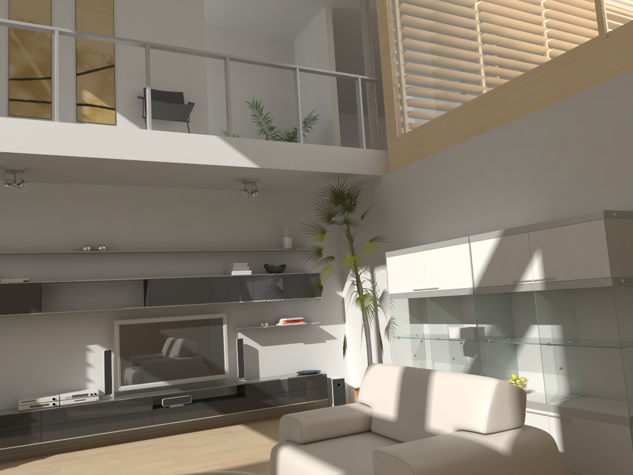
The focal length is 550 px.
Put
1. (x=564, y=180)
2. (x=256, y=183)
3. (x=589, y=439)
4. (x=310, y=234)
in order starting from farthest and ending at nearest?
(x=310, y=234)
(x=256, y=183)
(x=564, y=180)
(x=589, y=439)

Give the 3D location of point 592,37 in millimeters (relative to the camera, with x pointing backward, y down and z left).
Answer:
(-4047, -1476, -2038)

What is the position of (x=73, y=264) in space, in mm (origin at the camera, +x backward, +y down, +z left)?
(-5714, 280, 2536)

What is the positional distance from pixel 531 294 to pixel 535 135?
1.27 meters

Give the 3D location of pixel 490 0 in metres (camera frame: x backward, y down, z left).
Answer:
(-4.95, -2.14, -1.57)

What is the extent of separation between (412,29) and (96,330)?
4.66m

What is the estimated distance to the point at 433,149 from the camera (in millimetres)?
5666

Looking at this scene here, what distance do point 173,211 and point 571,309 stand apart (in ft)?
13.9

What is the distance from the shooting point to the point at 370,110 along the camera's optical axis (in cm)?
663

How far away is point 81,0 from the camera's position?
6104mm

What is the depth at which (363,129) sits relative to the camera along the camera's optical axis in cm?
633

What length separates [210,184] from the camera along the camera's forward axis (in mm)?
6239

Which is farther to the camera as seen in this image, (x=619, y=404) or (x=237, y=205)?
(x=237, y=205)

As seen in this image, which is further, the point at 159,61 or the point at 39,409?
the point at 159,61

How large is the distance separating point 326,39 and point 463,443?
246 inches

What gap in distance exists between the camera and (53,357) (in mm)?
5518

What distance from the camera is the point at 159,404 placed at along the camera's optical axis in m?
5.91

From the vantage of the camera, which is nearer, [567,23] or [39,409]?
[567,23]

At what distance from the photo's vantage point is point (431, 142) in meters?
5.69

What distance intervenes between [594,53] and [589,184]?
3.19 ft

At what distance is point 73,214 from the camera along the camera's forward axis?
578 cm

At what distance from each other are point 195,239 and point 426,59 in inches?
127

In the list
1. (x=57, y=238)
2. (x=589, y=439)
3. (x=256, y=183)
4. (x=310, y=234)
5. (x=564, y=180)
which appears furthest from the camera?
(x=310, y=234)
